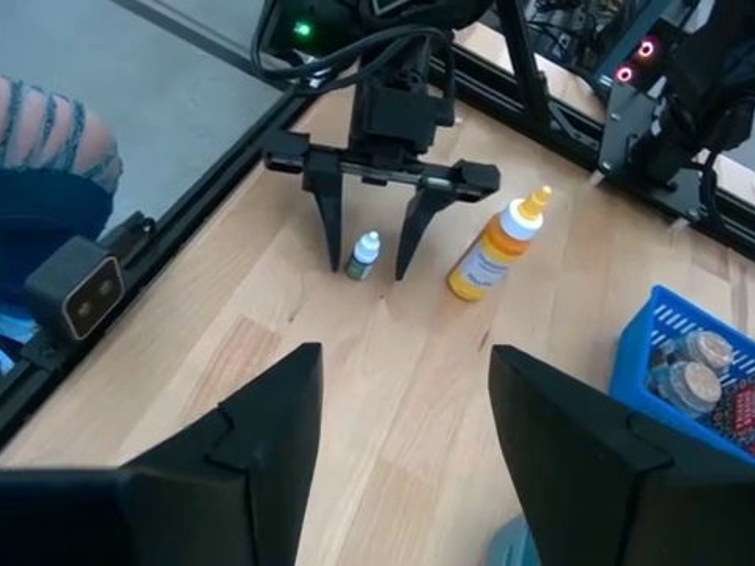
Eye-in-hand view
Would lining up on the small bottle at (x=364, y=253) mean heading right? True or false?

false

Robot self-check: advance 0.4m in gripper direction; still short of the small bottle at (x=364, y=253)? True or false?

false

